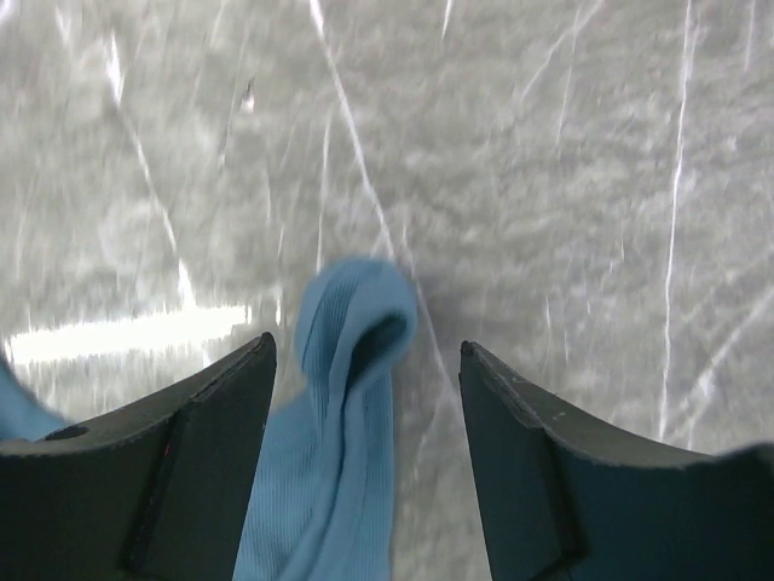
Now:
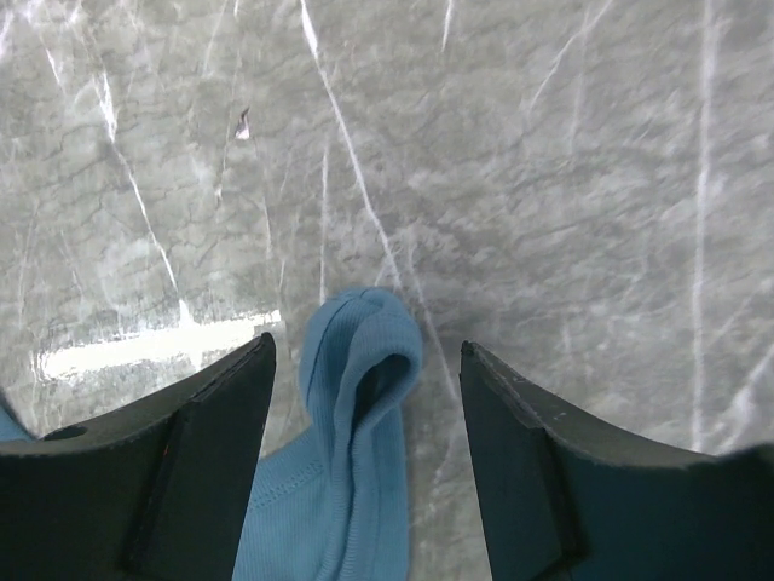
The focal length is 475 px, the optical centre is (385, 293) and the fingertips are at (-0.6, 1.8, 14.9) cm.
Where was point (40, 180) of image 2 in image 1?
[43, 135]
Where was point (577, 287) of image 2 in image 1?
[560, 269]
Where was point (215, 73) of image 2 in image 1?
[224, 42]
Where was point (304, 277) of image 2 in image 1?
[302, 246]
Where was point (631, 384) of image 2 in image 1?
[606, 363]
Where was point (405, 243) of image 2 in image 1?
[400, 218]
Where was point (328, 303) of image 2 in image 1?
[325, 271]
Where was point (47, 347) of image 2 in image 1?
[44, 300]
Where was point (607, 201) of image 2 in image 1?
[590, 190]
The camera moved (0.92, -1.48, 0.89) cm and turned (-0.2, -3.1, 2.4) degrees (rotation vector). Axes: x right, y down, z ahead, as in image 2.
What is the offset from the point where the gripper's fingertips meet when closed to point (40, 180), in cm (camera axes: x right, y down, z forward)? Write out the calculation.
Match in image 1: (43, 135)
Lens distortion: small
Corrected for the turn = (43, 135) rotated by (0.2, 3.1, -2.4) degrees = (74, 152)
Disparity in x = 74 − 40 = 34 px
Pixels from centre = 74 − 385 = -311 px
Depth = (focal length × move right − pixels from centre × move ahead) / disparity = (475 × 0.92 − (-311) × 0.89) / 34 = (437 − (-276.79)) / 34 = 713.79 / 34 = 21.0 cm
Right of the camera ≈ -15.5 cm
Down from the camera ≈ -5.1 cm
From the fingertips = (right, down, depth) − fingertips = (-15.5, -5.1, 21.0) − (-0.6, 1.8, 14.9) = (-14.9, -6.9, 6.1) cm
Between the fingers? no
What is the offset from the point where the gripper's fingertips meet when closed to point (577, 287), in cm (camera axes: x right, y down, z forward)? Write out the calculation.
Match in image 1: (560, 269)
Lens distortion: small
Corrected for the turn = (560, 269) rotated by (0.2, 3.1, -2.4) degrees = (589, 259)
Disparity in y = 259 − 287 = -28 px
Pixels from centre = 259 − 293 = -34 px
Depth = (focal length × move down − pixels from centre × move ahead) / disparity = (475 × (-1.48) − (-34) × 0.89) / (-28) = (-703 − (-30.26)) / (-28) = -672.74 / (-28) = 24.0 cm
Right of the camera = (x − centre x) × depth / focal length = (577 − 385) × 24.0 / 475 = 9.7 cm
Down from the camera = (y − centre y) × depth / focal length = (287 − 293) × 24.0 / 475 = -0.3 cm
From the fingertips = (right, down, depth) − fingertips = (9.7, -0.3, 24.0) − (-0.6, 1.8, 14.9) = (10.3, -2.1, 9.1) cm
Between the fingers? no
